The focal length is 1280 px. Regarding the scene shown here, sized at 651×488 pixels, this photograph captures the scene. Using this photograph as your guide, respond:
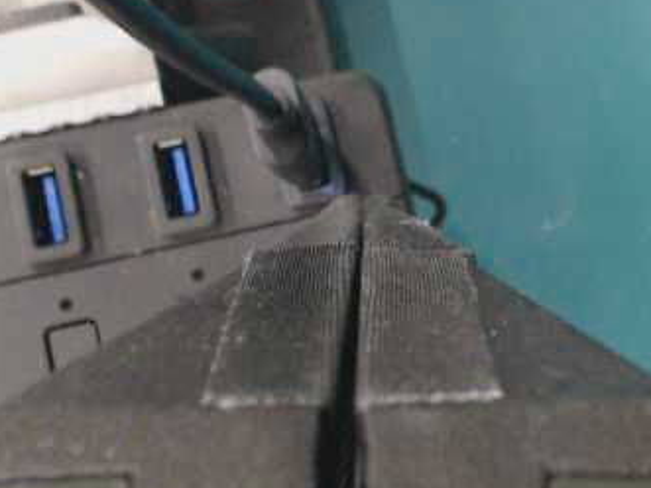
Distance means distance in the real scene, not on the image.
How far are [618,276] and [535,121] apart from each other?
36 mm

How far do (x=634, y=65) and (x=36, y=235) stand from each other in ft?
0.43

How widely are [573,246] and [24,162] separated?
4.46 inches

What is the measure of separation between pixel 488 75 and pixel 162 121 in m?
0.08

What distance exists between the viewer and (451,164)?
0.26 metres

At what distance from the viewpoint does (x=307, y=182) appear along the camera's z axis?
198 mm

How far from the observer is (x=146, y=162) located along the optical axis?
205mm

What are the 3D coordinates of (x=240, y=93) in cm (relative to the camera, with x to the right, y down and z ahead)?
(-1.0, -1.8, 15.6)

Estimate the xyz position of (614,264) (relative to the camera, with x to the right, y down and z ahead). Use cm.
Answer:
(5.9, 0.4, 26.0)

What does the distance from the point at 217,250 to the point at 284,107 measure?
0.04m

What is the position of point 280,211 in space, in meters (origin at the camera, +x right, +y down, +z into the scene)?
(-0.007, -0.005, 0.205)

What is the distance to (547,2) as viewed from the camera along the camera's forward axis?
0.879 ft

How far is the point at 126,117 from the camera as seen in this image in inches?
8.24

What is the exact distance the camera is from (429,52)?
0.27 m

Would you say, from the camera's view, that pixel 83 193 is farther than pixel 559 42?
No

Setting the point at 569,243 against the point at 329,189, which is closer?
the point at 329,189

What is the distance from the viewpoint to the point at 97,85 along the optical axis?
21.0cm

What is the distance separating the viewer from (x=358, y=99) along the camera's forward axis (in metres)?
0.21

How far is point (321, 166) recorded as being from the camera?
19.8 centimetres

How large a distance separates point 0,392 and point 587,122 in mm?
131
